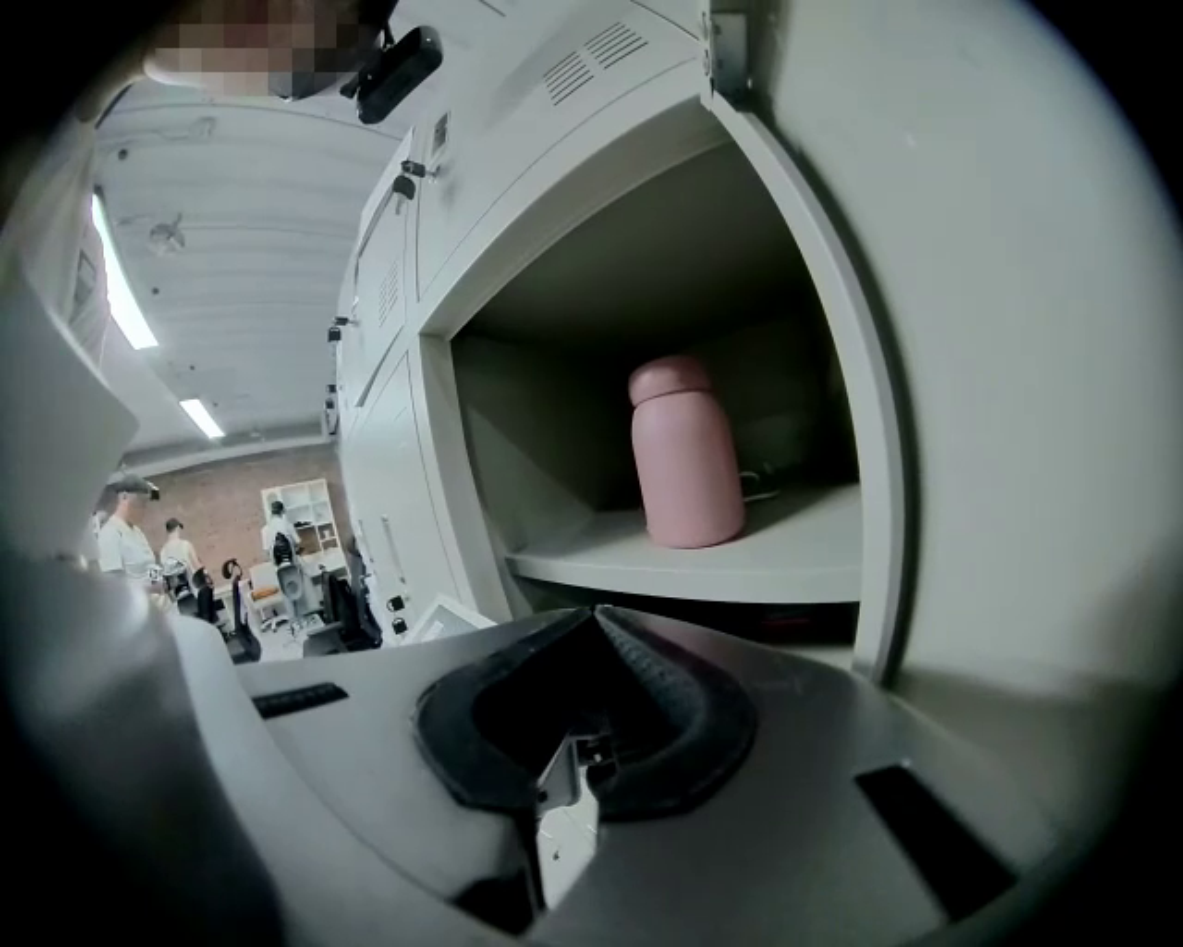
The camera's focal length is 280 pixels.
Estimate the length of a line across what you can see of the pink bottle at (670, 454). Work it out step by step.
Physical span: about 7.1 cm
Endpoints: (634, 462), (732, 443)
Apparent span = sqrt((732 - 634)^2 + (462 - 443)^2) = 100 px
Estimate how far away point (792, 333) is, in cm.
34.7
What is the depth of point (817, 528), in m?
0.16
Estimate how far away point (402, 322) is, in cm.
21.8
